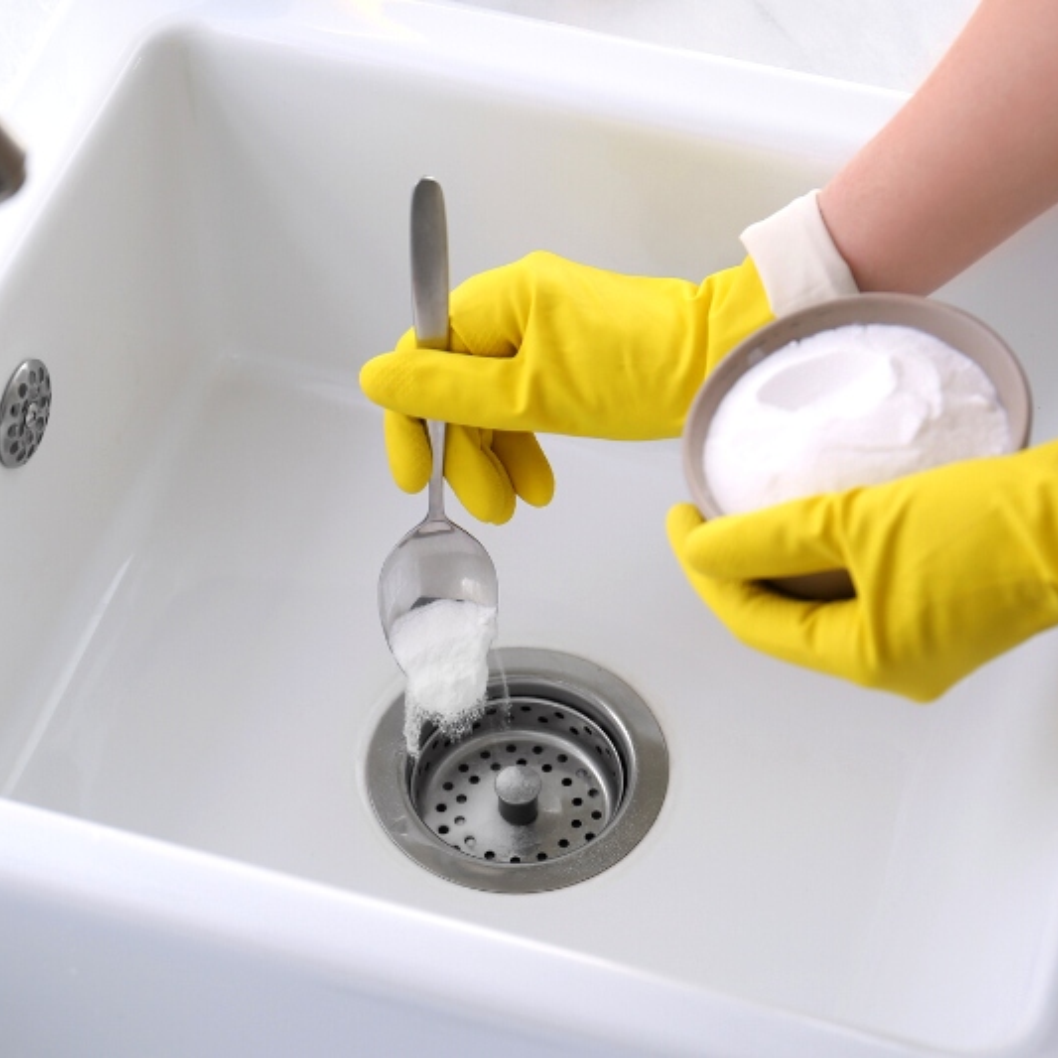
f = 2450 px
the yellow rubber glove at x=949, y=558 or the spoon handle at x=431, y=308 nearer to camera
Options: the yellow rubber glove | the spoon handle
the yellow rubber glove

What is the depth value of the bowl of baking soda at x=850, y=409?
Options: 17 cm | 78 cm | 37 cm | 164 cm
78 cm

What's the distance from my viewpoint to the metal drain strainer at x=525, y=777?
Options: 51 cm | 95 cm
95 cm

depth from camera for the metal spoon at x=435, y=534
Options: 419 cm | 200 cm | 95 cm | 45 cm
95 cm

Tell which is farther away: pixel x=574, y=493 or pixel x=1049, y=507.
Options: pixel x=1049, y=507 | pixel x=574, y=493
pixel x=574, y=493

